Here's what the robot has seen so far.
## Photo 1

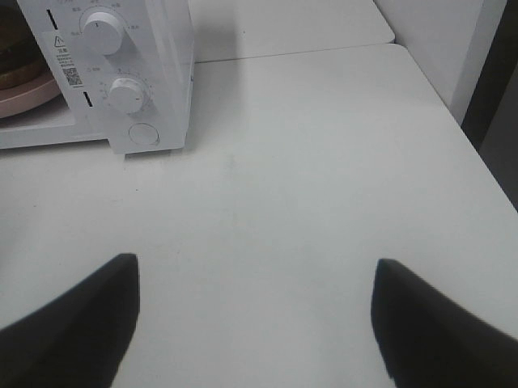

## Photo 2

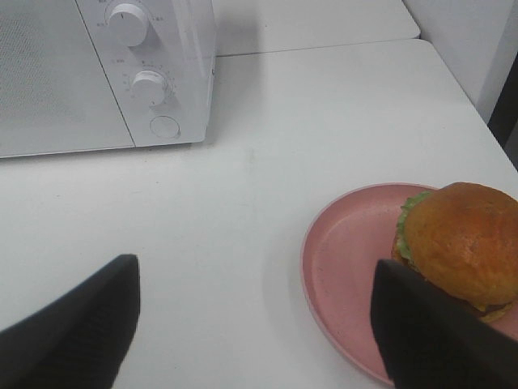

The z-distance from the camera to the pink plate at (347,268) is 38.9 cm.
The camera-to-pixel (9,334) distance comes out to 7.3 cm.
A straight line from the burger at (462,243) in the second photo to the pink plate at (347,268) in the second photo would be 12.5 cm long.
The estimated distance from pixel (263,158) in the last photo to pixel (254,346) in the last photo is 23.3 cm.
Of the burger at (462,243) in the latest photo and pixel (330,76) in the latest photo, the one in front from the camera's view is the burger at (462,243) in the latest photo.
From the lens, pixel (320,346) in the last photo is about 34.9 cm away.
